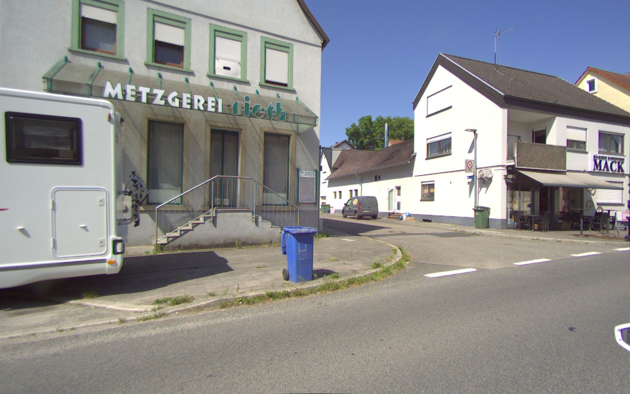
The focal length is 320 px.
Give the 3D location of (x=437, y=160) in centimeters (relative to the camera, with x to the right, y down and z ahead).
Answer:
(770, -240, 2072)

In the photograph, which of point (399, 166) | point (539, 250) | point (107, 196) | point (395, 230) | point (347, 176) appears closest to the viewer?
point (107, 196)

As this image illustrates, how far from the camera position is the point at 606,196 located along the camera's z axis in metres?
19.3

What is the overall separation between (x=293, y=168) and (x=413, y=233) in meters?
5.69

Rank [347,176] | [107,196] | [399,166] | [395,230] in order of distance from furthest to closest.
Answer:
[347,176], [399,166], [395,230], [107,196]

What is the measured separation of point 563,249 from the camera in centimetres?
990

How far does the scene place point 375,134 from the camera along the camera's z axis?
5504cm

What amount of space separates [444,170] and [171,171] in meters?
16.1

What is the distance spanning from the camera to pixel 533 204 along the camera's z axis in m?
17.2

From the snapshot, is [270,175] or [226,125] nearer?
[226,125]

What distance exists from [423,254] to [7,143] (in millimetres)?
8437

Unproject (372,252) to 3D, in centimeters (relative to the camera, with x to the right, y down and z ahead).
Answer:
(142, 131, 828)

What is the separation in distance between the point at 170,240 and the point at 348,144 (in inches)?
1728

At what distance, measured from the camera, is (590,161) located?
60.7ft

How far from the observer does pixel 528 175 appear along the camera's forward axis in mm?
15410

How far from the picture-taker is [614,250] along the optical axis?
10103mm

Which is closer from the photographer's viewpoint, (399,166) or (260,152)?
(260,152)

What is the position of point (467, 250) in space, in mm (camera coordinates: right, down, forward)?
(4367, 1435, 9396)

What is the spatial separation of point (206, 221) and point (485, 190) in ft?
48.0

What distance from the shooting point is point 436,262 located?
24.7 feet

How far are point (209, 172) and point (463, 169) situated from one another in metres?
14.5

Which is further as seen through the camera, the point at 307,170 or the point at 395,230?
the point at 395,230

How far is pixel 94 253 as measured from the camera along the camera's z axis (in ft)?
15.2
